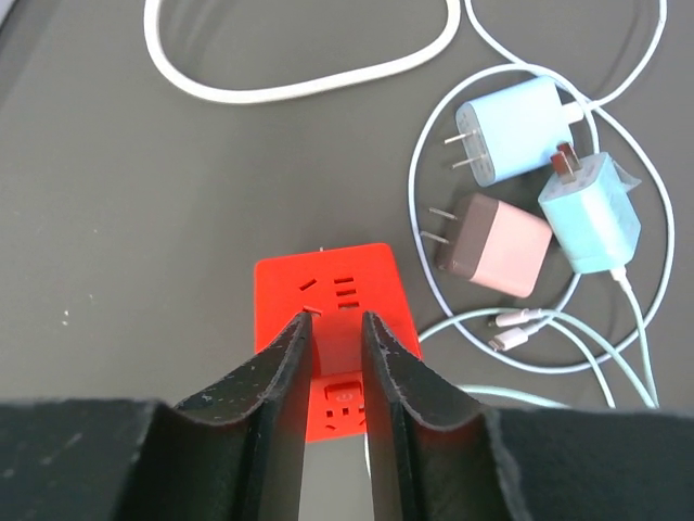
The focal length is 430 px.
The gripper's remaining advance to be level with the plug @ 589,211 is 5.8 centimetres.
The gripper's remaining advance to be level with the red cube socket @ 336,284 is 1.9 centimetres.
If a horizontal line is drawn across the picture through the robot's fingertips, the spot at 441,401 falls below it.
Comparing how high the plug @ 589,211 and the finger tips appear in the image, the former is higher.
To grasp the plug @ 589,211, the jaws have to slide right.
